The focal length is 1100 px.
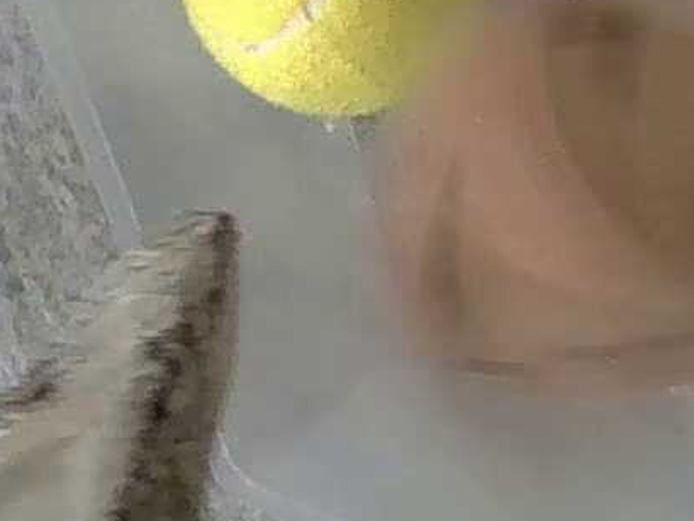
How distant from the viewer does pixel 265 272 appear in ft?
1.220

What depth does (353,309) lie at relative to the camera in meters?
0.347

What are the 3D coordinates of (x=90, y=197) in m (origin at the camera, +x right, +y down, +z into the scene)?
(-0.098, -0.023, 0.440)

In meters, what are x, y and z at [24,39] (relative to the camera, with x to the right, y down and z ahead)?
(-0.115, -0.078, 0.413)

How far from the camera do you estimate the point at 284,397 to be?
0.398 meters

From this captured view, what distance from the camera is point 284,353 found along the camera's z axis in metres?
0.387

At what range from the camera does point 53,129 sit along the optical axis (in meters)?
0.431

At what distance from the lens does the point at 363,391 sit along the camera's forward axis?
0.363 meters

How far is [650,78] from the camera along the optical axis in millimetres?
168

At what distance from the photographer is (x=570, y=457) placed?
1.031 feet

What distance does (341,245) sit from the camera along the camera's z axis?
1.113ft

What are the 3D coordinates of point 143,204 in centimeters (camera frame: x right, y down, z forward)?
(-7.3, -1.9, 41.2)
